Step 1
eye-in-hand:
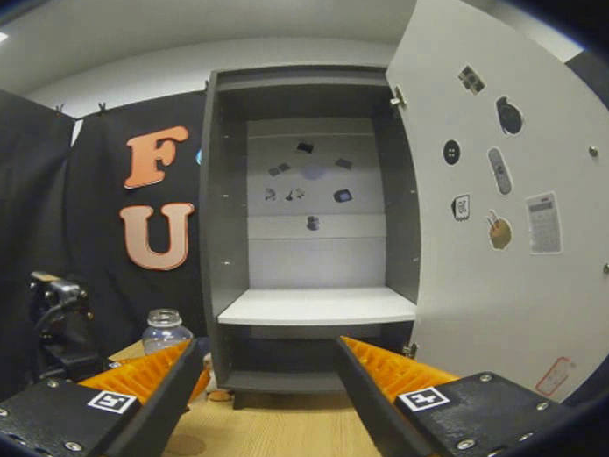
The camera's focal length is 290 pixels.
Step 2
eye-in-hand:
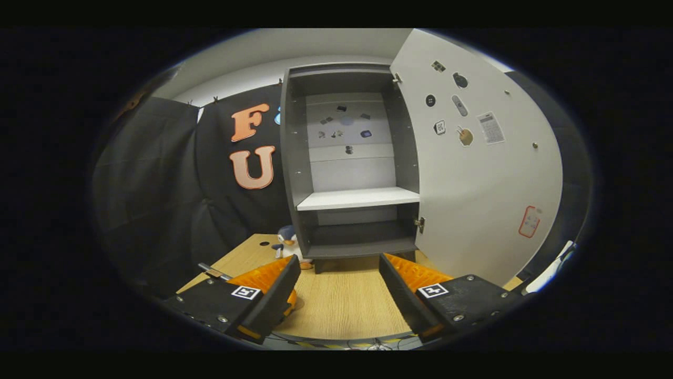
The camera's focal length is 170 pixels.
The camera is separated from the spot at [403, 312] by 7 centimetres.
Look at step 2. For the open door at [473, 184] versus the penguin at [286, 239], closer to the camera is the open door.
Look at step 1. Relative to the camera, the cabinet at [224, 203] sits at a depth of 56 centimetres.
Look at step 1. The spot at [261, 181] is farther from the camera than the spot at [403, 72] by 35 centimetres.
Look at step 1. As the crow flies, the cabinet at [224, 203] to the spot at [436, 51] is 51 centimetres.
